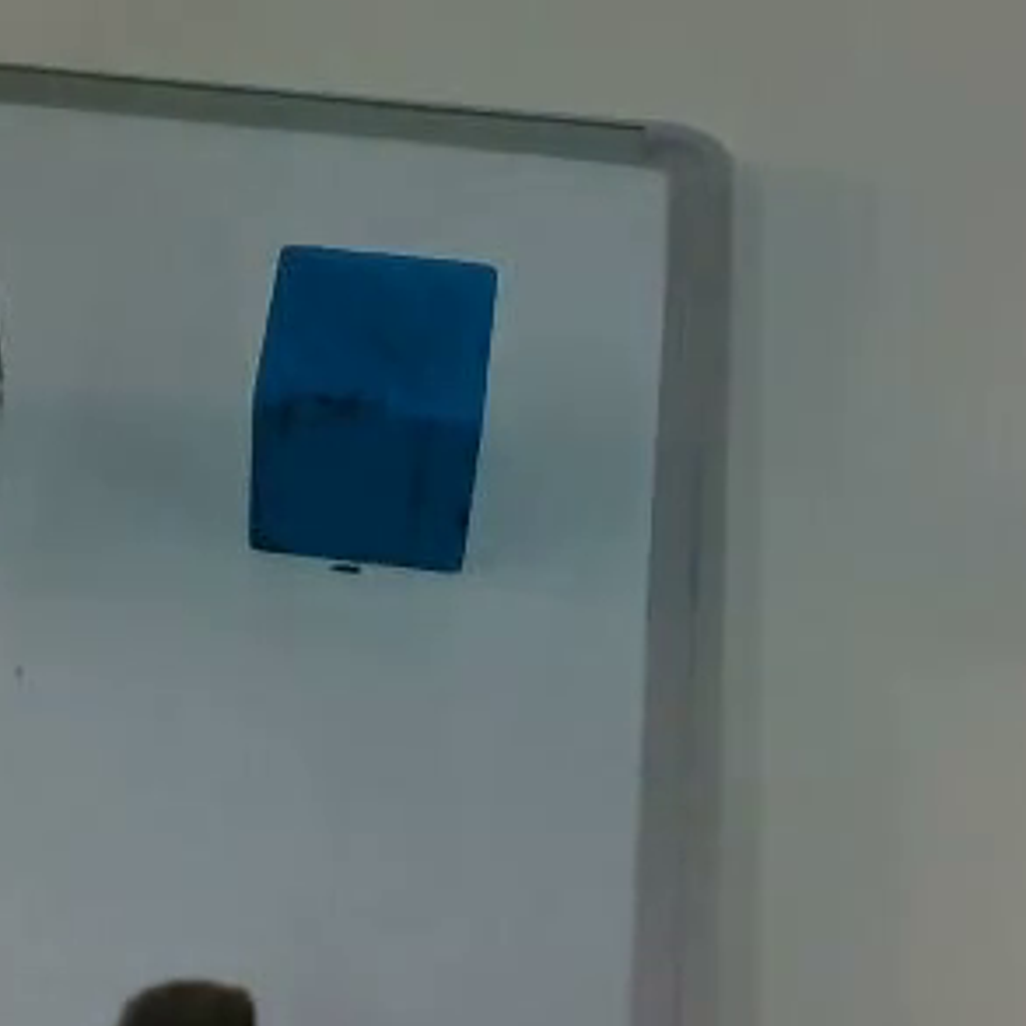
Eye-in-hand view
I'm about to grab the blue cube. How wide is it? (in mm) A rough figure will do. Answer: Close to 49 mm.
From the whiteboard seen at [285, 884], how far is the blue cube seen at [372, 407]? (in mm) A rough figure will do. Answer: About 100 mm apart.
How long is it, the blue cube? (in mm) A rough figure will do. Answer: close to 70 mm
